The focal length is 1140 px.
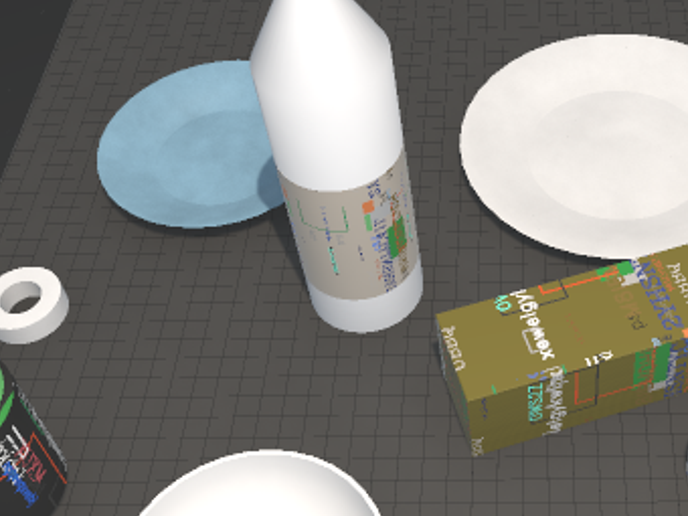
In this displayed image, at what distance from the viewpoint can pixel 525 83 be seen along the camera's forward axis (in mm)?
999

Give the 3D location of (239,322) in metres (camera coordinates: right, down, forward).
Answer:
(-0.078, 0.049, 0.890)

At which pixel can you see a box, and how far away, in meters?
(583,349), 0.743 meters

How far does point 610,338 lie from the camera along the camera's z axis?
74.5 cm

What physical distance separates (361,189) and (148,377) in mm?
235

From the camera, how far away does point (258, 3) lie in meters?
1.15

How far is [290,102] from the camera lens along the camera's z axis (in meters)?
0.70

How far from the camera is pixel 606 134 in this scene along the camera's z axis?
3.151 ft

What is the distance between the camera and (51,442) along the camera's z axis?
2.622 ft

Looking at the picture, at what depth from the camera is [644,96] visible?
98.4cm

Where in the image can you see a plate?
[191, 150]

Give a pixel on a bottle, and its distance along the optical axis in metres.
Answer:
(336,144), 0.718 metres

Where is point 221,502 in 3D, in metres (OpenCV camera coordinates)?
(-0.078, 0.159, 0.760)

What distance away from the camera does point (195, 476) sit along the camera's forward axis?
0.75m
